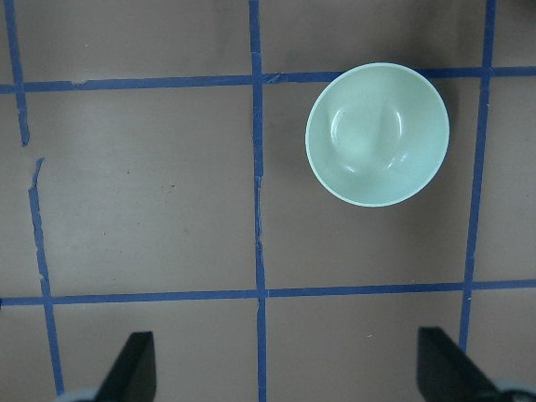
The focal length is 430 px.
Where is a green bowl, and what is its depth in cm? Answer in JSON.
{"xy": [378, 129], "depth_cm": 45.2}
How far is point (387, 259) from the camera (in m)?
0.489
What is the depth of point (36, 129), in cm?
45.3
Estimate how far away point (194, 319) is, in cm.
50.2
